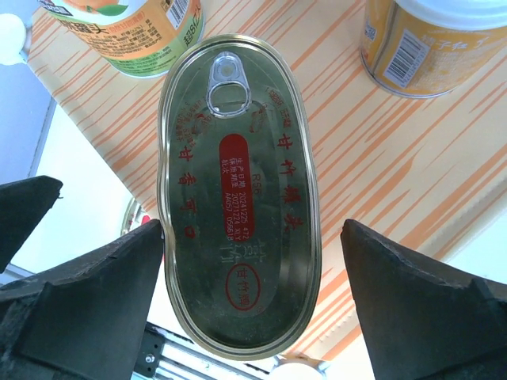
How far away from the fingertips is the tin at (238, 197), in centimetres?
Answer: Around 1.7 centimeters
